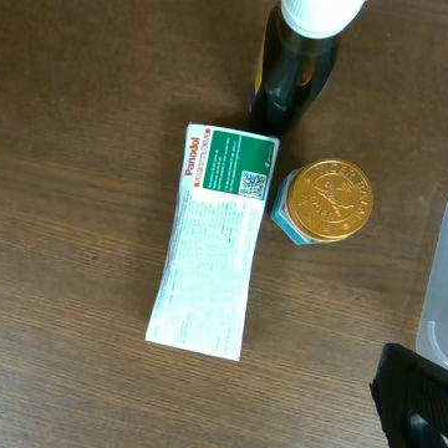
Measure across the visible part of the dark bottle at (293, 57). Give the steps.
Real span ≈ 3.2 cm
Edges: (263, 43), (328, 74)
Span in the image = √((328 - 263)² + (74 - 43)²) = 72 px
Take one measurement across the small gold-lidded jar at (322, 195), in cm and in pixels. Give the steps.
Real span ≈ 3.9 cm
Edges: (322, 161), (322, 242)
Span in the image = 242 - 161 = 81 px
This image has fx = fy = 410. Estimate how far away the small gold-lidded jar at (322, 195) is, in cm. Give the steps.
Distance from the camera = focal length × real span / span in the image = 410 × 3.9 / 81 = 19.7 cm
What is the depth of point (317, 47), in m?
0.161
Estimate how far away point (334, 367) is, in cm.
23.4
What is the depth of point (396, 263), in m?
0.237
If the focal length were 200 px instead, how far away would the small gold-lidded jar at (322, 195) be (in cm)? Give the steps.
Distance from the camera = focal length × real span / span in the image = 200 × 3.9 / 81 = 9.6 cm
